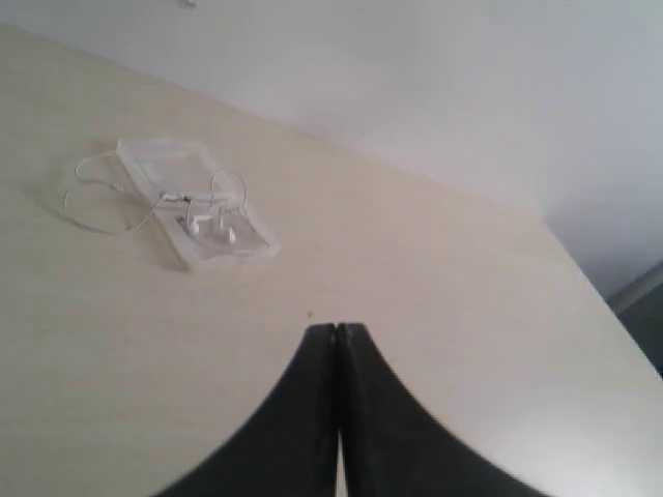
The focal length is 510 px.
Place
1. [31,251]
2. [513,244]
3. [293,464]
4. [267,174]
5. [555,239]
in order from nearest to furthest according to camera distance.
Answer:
[293,464], [31,251], [267,174], [513,244], [555,239]

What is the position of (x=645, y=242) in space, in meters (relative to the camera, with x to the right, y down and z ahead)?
(0.826, 0.045, 1.346)

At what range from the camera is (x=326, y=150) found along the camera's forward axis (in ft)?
2.823

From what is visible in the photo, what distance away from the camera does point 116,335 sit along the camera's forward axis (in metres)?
0.414

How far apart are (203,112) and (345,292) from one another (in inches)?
13.11

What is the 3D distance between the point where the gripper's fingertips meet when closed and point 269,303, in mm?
423

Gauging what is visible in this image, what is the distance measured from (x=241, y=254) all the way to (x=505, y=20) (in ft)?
1.703

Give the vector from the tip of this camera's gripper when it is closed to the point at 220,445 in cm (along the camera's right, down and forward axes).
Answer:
(-8.6, 13.7, 27.5)

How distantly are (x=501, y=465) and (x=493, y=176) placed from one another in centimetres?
60.1

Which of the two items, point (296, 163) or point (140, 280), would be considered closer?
point (140, 280)

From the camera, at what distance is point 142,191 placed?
548mm

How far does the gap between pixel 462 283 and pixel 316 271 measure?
0.291 m

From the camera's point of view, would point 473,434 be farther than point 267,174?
No

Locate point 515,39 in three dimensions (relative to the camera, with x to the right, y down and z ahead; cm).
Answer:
(28.2, -28.2, 78.1)

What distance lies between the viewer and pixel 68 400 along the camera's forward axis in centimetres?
36.1

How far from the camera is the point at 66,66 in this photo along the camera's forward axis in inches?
24.81

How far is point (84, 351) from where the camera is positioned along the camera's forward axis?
0.391 metres

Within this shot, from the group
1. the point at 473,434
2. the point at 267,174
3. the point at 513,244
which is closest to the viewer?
the point at 473,434

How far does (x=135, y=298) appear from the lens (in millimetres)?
449

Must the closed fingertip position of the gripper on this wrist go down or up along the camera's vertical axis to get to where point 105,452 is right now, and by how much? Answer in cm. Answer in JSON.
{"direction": "down", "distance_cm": 12.3}

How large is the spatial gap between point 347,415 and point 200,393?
369 millimetres

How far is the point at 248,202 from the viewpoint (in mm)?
637

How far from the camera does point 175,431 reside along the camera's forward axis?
0.387 m

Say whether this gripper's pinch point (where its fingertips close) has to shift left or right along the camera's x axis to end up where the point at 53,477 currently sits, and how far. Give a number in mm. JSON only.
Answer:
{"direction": "left", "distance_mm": 175}

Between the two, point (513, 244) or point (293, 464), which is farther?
point (513, 244)

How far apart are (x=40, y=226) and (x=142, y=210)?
0.328 ft

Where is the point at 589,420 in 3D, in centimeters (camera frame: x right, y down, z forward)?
(36.4, 27.3, 72.0)
